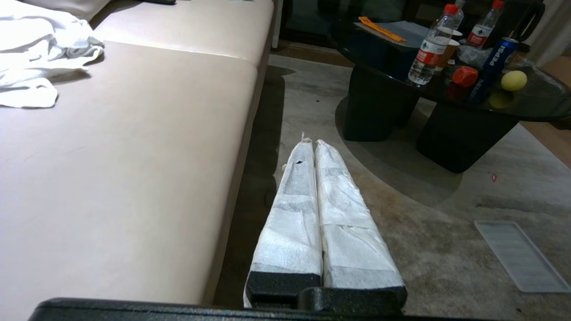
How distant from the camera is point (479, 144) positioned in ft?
3.855

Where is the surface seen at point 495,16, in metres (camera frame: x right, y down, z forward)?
(0.792, -0.565, 1.076)

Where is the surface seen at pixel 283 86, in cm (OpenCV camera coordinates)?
(-1.6, -46.9, 169.1)

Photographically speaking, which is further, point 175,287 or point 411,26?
point 411,26

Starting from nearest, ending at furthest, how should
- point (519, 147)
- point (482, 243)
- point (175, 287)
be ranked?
point (175, 287) → point (482, 243) → point (519, 147)

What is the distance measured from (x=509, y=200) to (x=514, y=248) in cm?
28.7

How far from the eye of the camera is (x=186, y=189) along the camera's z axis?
419 mm

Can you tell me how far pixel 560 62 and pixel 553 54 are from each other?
8.2 centimetres

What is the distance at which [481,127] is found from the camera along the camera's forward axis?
3.733ft

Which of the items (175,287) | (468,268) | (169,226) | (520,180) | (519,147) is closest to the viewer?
(175,287)

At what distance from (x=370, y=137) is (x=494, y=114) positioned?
58.8 cm

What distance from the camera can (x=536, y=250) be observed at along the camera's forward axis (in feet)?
3.349

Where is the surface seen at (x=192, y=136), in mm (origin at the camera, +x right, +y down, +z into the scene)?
(-164, -53, 510)

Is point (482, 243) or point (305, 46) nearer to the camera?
point (482, 243)

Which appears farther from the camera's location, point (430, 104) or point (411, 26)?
point (430, 104)

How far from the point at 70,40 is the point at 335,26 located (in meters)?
0.975

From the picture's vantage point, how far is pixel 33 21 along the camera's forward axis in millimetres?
595

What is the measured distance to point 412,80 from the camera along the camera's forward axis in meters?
0.875

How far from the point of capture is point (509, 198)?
123.6 centimetres

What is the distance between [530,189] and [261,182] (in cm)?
124.2

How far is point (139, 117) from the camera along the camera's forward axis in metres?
0.517

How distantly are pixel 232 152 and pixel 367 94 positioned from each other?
832mm

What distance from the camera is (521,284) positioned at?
909mm
